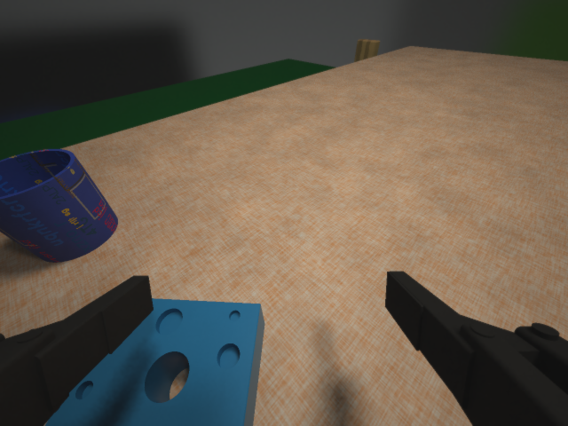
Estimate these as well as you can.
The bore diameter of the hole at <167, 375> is 2 centimetres.
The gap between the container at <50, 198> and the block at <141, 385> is 10 centimetres.
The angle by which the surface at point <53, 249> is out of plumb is 3°.
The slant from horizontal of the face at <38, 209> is 89°.
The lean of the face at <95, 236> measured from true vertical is 3°.
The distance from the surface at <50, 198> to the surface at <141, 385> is 16 centimetres.
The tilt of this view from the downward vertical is 46°.
